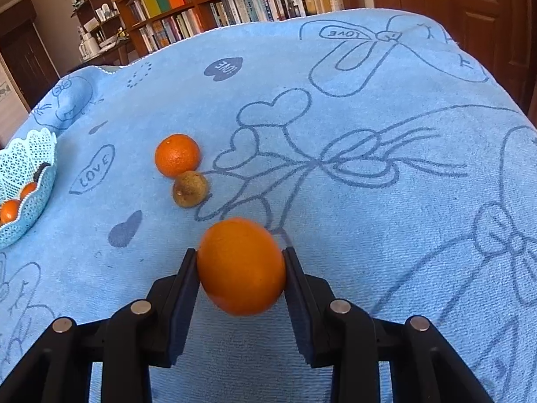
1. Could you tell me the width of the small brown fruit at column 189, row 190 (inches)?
1.1
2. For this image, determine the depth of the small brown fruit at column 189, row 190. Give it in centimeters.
19.3
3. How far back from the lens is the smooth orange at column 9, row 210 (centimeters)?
21.8
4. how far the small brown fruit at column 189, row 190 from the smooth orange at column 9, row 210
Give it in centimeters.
22.2
